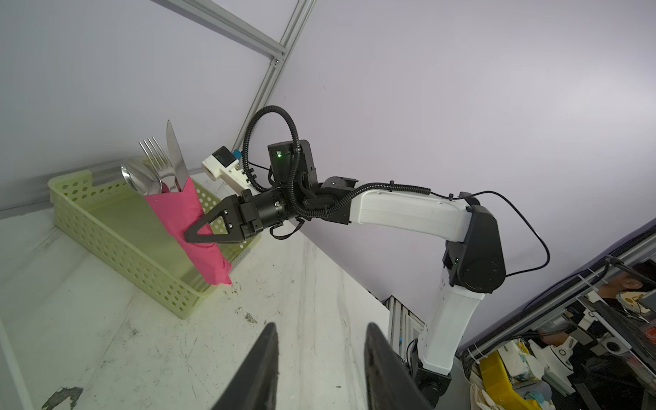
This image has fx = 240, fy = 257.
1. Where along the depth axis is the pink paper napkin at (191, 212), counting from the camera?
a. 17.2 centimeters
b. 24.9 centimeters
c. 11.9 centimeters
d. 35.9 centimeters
d. 35.9 centimeters
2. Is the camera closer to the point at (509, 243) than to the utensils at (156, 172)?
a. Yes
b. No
b. No
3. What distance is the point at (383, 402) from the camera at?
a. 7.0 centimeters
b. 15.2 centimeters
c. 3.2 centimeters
a. 7.0 centimeters
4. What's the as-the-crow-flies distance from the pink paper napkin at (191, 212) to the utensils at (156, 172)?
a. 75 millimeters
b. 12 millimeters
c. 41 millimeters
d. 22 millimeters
a. 75 millimeters
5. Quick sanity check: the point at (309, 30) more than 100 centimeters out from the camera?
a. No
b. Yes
a. No
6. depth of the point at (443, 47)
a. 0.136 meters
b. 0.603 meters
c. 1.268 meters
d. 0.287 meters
b. 0.603 meters
